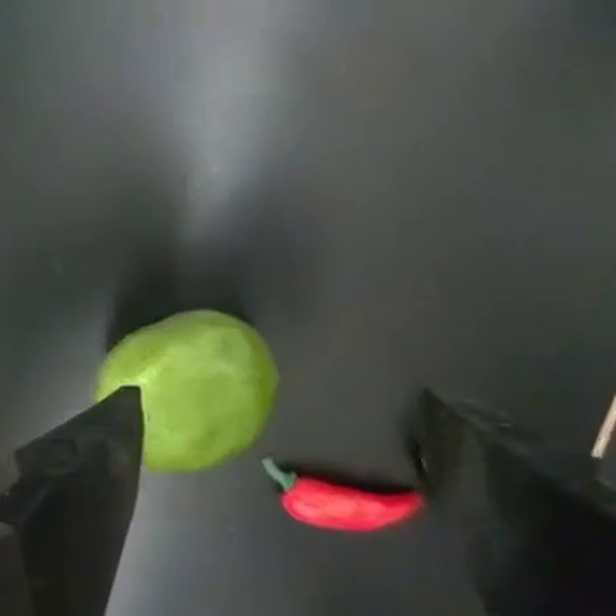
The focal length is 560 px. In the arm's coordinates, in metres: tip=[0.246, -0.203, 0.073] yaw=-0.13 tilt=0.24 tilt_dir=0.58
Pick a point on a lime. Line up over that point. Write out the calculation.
Lime: at (189, 385)
Going straight down, the gripper lands at: (245, 357)
Offset right in the image ≈ -0.016 m
Offset up in the image ≈ -0.006 m
Image right, in the arm's axes = (cos(yaw), sin(yaw)) = (cos(-0.13), sin(-0.13)) = (0.992, -0.130)
Image up, in the arm's axes = (-sin(yaw), cos(yaw)) = (0.130, 0.992)
Move = offset right × image right + offset up × image up = -0.016 × (0.992, -0.130) + (-0.006) × (0.130, 0.992) = (-0.017, -0.004) m
New position = tip + move = (0.246, -0.203) + (-0.017, -0.004) = (0.229, -0.207) m
Length of the move = √((-0.017)² + (-0.004)²) = 0.017 m
Lined up already (within 0.02 m)? 0.017 < 0.02, so yes
